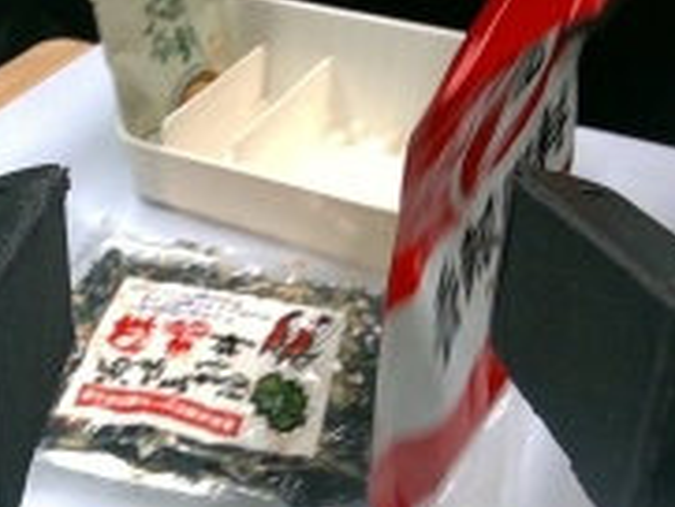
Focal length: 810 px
depth difference (pixel column 602, row 162 farther than pixel column 576, row 311) (mm) ... 482
depth difference (pixel column 244, row 9 farther than pixel column 303, row 292) (mm) ... 112
depth difference (pixel column 76, row 35 farther than pixel column 98, row 341) (mm) ... 1092
est. distance pixel column 576, row 311 to pixel column 602, row 162 (mm) ... 510
direct distance pixel column 98, row 341–pixel column 303, row 292 (mm) ... 111
depth at pixel column 546, row 244 (mm) ... 100
